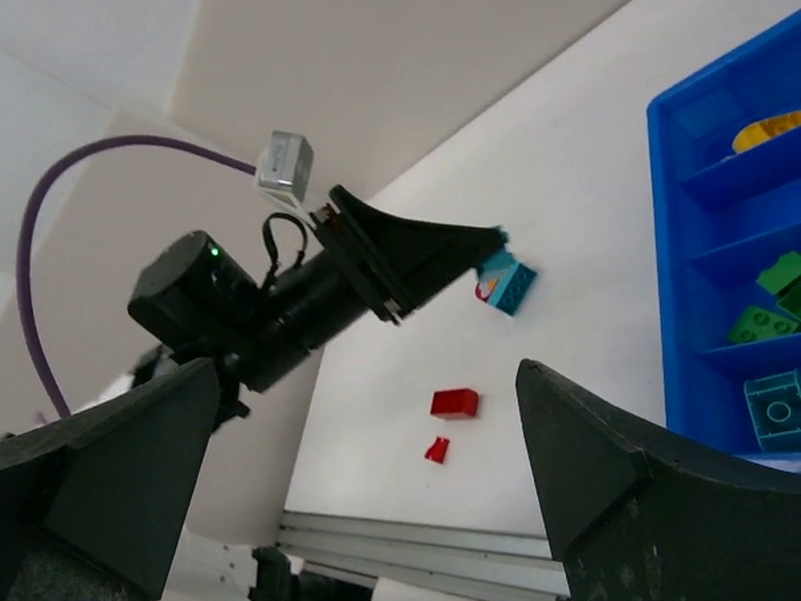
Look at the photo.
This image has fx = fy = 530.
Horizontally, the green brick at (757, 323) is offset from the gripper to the right.
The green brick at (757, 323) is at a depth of 38.6 cm.
